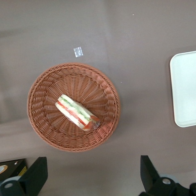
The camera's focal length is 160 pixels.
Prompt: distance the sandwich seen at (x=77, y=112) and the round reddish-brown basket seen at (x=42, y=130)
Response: 6.1 inches

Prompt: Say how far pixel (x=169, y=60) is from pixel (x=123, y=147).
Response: 13.9 inches

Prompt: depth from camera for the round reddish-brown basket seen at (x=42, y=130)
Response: 21.0 inches

